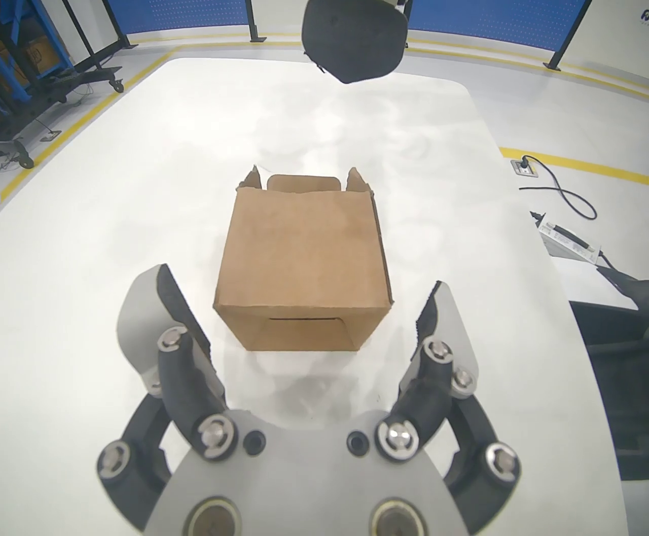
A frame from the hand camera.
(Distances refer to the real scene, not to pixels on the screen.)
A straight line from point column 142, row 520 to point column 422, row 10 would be 3278 mm long.
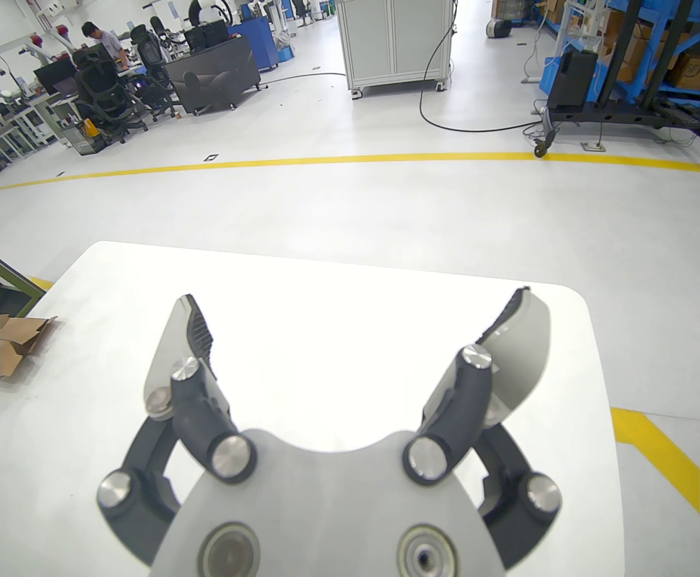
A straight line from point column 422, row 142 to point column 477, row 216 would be 842 mm long.
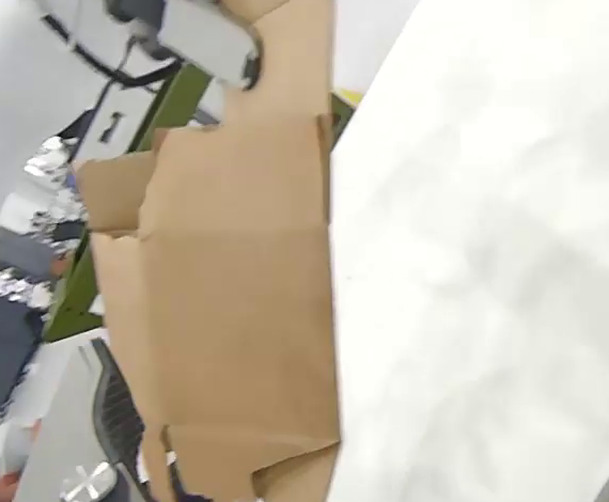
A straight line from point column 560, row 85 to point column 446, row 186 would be 130 mm long.
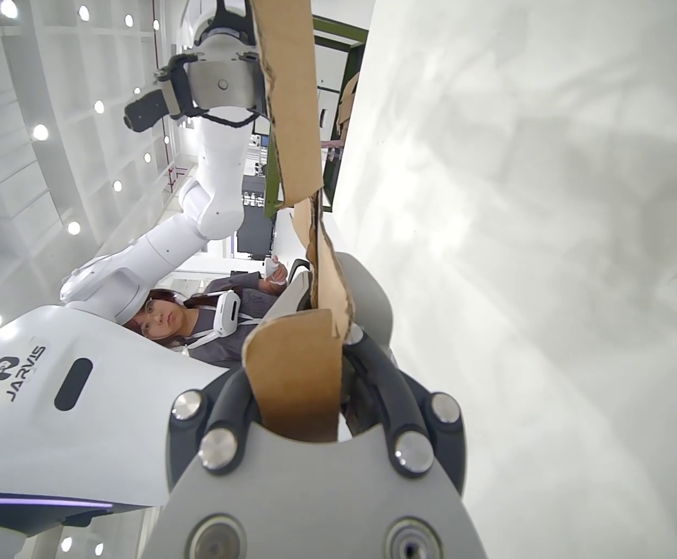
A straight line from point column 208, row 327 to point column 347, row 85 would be 1102 mm long.
